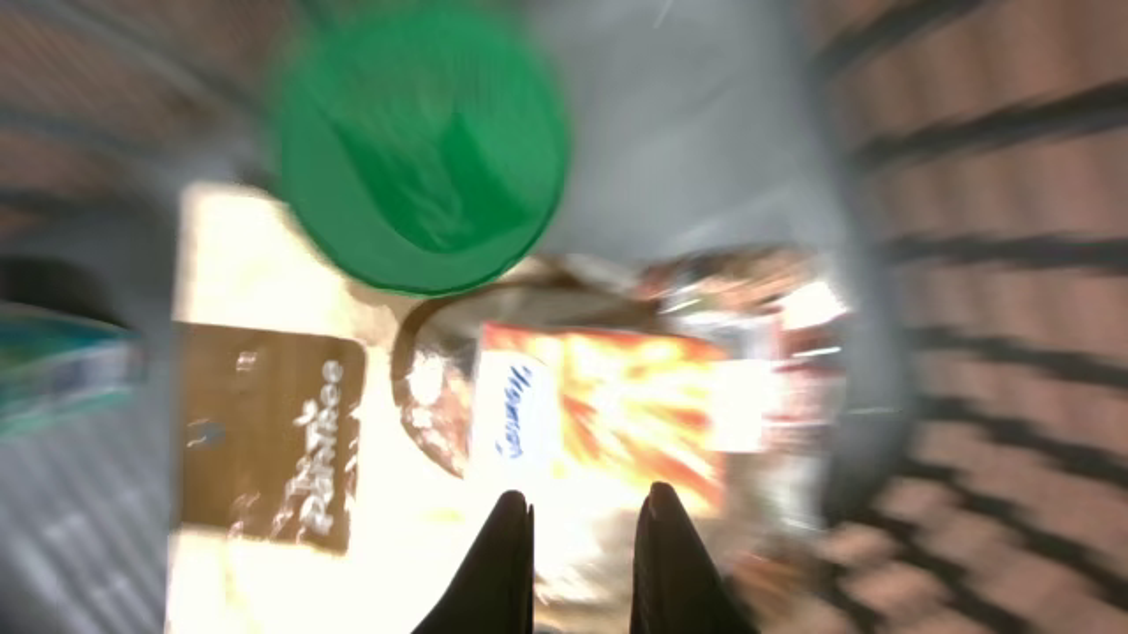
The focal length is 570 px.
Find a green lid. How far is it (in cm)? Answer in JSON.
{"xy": [420, 124], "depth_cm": 12.1}
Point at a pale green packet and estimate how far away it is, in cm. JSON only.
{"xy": [67, 354], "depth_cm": 17.9}
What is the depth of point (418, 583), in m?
0.192
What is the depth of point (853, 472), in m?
0.238
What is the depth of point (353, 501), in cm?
18.7
